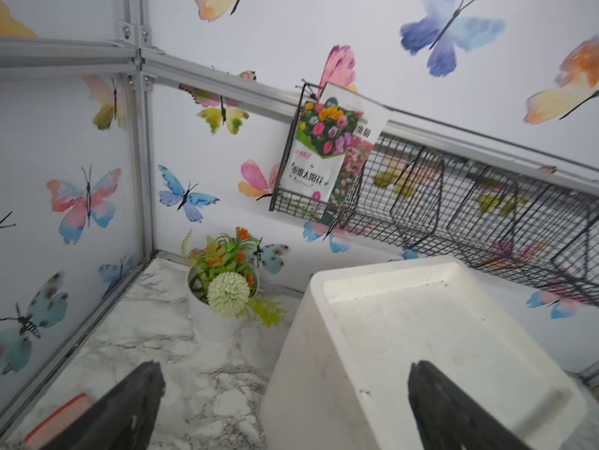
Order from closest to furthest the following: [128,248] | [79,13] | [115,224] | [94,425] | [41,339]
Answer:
[94,425], [79,13], [41,339], [115,224], [128,248]

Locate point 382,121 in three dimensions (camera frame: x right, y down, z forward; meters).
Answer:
(0.109, -0.129, 0.349)

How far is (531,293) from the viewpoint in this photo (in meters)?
0.636

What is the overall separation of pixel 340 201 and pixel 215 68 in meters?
0.289

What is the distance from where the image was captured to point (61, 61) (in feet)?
0.923

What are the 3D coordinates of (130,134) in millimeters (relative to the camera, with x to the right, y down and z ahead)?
(-330, -165, 465)

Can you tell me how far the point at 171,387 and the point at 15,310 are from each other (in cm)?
24.5

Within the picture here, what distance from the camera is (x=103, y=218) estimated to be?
451 millimetres

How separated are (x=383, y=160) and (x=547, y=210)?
12.12 inches

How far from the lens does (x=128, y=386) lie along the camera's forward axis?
0.071 meters

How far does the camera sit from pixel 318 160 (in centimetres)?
37.9

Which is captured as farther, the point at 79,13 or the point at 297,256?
the point at 297,256

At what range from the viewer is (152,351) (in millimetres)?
415

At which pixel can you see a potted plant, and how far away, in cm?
[224,288], 36.3 cm

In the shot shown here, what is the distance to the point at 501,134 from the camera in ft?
1.448

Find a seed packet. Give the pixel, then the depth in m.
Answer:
(325, 156), 0.375 m

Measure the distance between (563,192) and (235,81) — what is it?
57.5 centimetres

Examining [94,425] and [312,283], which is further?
[312,283]

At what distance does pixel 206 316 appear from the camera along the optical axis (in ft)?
1.324
